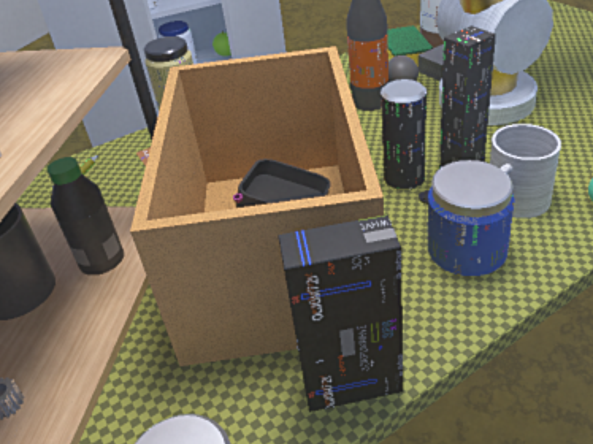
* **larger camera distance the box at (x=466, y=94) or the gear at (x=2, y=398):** The box
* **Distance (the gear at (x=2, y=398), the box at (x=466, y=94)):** 55.2 cm
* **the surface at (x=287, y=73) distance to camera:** 70.0 cm
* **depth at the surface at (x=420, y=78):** 96.2 cm
